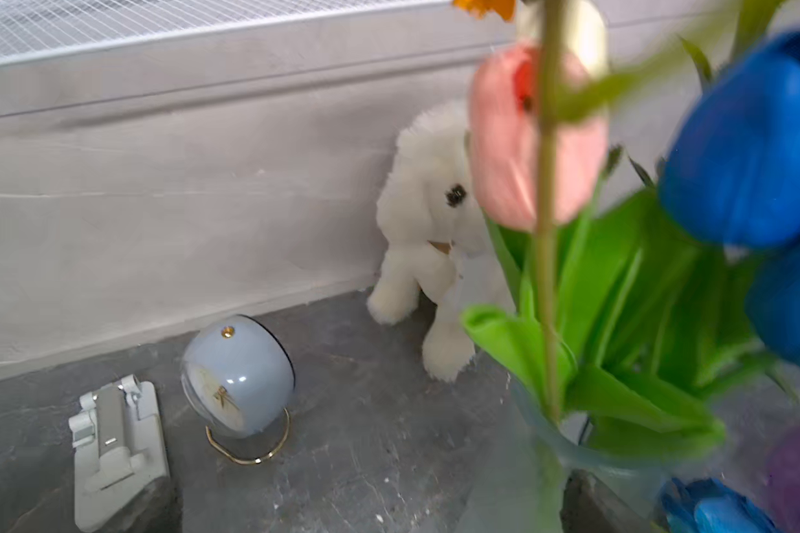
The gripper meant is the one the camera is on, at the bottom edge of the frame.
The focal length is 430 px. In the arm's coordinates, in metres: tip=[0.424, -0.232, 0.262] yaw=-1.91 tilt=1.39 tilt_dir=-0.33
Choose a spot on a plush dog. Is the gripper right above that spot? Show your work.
Plush dog: at (430, 235)
Spot straight below the gripper: below the picture
Gap right in the picture ≈ 0.045 m
Gap up in the picture ≈ 0.246 m
Picture right, in the arm's axes = (cos(yaw), sin(yaw)) = (cos(-1.91), sin(-1.91)) = (-0.333, -0.943)
Picture up, in the arm's axes = (-sin(yaw), cos(yaw)) = (0.943, -0.333)
Move = gap right · picture right + gap up · picture up = 0.045 · (-0.333, -0.943) + 0.246 · (0.943, -0.333) = (0.217, -0.124) m
Goal = tip + move = (0.424, -0.232) + (0.217, -0.124) = (0.641, -0.356) m
Length of the move = √(0.217² + (-0.124)²) = 0.250 m
Lined up (within 0.02 m)? 0.250 ≥ 0.02, so no
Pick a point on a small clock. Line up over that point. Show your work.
Small clock: at (238, 378)
Spot straight below the gripper: below the picture
Gap right in the picture ≈ -0.101 m
Gap up in the picture ≈ 0.157 m
Picture right, in the arm's axes = (cos(yaw), sin(yaw)) = (cos(-1.91), sin(-1.91)) = (-0.333, -0.943)
Picture up, in the arm's axes = (-sin(yaw), cos(yaw)) = (0.943, -0.333)
Move = gap right · picture right + gap up · picture up = -0.101 · (-0.333, -0.943) + 0.157 · (0.943, -0.333) = (0.182, 0.043) m
Goal = tip + move = (0.424, -0.232) + (0.182, 0.043) = (0.606, -0.189) m
Length of the move = √(0.182² + 0.043²) = 0.187 m
Lined up to begin with (within 0.02 m)? 0.187 ≥ 0.02, so no
